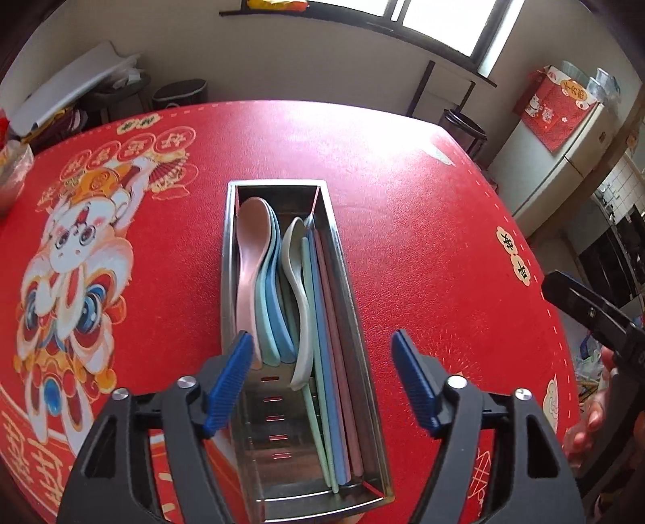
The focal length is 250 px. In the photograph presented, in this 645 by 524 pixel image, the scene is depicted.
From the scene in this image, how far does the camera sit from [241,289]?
18.5 centimetres

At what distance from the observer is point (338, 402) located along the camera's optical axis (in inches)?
6.65

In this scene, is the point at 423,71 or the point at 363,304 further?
the point at 423,71

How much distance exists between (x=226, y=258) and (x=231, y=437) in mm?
125

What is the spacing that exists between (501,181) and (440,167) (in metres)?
1.466

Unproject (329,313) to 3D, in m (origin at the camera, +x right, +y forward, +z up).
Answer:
(0.007, 0.202, -0.037)

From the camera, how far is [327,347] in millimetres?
184

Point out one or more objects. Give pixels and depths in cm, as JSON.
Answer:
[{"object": "red-clothed bench", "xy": [403, 210], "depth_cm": 30.4}, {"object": "blue chopstick", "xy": [322, 322], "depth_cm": 19.2}, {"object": "steel tray", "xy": [226, 282], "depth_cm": 16.6}]

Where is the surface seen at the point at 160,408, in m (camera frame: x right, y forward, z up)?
(-0.054, 0.061, -0.047)

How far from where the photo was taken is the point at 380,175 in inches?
13.12

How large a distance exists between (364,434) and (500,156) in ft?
6.262

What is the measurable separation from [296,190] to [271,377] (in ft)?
0.563

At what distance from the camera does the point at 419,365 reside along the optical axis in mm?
84

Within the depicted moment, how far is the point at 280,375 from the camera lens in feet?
0.586

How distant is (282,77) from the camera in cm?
88.5

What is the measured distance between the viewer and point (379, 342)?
20.9 cm

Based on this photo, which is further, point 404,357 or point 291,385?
point 291,385

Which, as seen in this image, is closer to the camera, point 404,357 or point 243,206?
point 404,357
